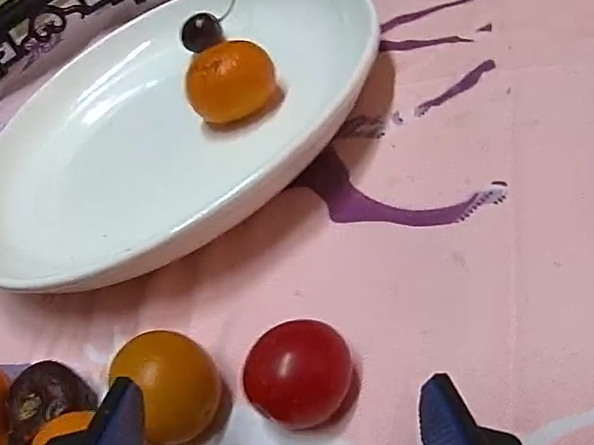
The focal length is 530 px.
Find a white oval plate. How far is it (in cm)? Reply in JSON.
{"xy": [89, 205], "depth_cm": 26.5}
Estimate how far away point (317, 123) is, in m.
0.182
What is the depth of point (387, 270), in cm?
17.4
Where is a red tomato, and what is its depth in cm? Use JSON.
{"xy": [297, 372], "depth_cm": 13.6}
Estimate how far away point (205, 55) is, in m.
0.240
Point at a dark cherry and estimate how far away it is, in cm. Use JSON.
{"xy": [200, 32], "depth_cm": 30.4}
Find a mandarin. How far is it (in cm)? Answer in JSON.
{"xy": [230, 88], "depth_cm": 23.4}
